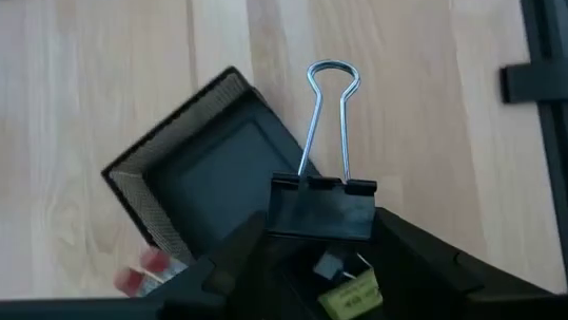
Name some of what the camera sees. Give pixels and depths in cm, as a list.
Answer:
- organizer [213, 168]: 23.9 cm
- binder clip [324, 202]: 10.1 cm

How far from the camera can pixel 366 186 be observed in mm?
101

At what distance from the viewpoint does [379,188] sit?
22.1 centimetres

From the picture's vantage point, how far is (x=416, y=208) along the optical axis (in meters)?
0.217

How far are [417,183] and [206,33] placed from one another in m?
0.181

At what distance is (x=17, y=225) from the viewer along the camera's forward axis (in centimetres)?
25.8

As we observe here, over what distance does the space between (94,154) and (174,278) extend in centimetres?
22.6

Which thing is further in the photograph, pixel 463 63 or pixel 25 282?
pixel 25 282

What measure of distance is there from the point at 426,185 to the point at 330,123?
74mm

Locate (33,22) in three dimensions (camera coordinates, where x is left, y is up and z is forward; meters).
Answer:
(0.203, 0.111, 0.273)

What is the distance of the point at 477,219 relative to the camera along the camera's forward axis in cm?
21.1

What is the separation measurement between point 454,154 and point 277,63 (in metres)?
0.132

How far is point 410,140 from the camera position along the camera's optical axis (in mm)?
221

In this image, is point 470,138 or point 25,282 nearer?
point 470,138

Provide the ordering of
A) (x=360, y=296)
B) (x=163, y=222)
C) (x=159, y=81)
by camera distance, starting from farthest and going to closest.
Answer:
(x=159, y=81), (x=163, y=222), (x=360, y=296)

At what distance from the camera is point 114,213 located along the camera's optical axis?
24.7cm

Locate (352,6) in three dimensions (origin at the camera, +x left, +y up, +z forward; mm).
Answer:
(-47, 106, 235)

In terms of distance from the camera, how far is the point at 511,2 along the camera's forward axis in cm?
22.0
